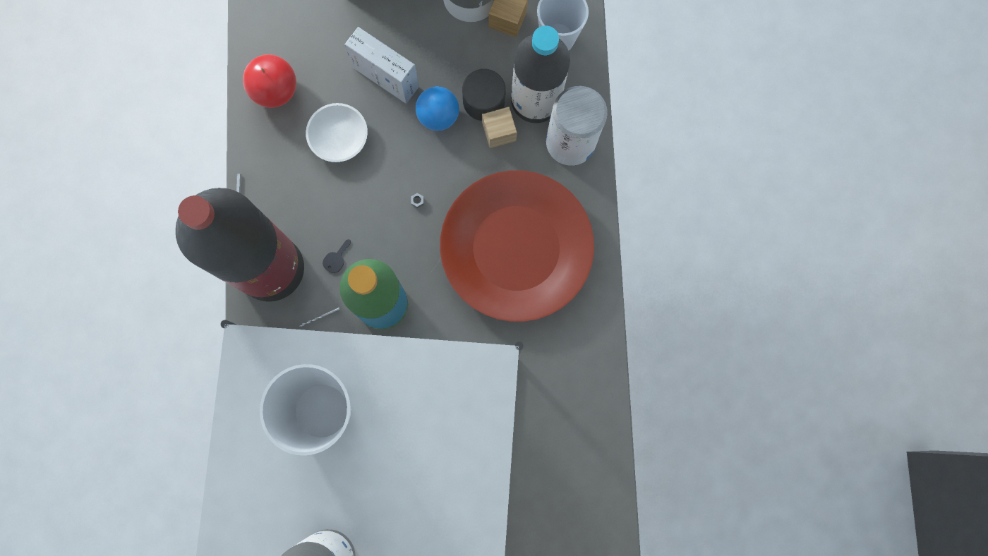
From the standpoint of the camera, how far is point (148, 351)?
192.3 centimetres

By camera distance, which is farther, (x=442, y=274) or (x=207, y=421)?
(x=207, y=421)

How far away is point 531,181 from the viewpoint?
3.811ft

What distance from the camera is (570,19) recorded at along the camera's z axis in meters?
1.19

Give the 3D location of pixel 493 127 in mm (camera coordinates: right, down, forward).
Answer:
(0, -195, 1156)

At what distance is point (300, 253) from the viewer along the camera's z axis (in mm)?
1159

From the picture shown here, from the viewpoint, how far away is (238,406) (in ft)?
3.12

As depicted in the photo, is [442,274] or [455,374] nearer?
[455,374]

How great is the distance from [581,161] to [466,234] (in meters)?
0.18

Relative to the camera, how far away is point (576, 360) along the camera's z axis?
1.14 m

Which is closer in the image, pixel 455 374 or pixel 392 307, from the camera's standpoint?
pixel 455 374

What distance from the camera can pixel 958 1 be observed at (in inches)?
81.88

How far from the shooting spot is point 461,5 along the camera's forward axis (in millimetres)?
1173

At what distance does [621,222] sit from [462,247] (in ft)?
2.92

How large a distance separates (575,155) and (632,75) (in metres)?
0.98

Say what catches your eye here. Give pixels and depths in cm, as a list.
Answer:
- plate (516, 245): 116.3 cm
- bottle (374, 293): 98.2 cm

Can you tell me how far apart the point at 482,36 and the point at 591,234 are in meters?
0.32

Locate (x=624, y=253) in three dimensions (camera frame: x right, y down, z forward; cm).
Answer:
(28.9, -5.4, 197.1)
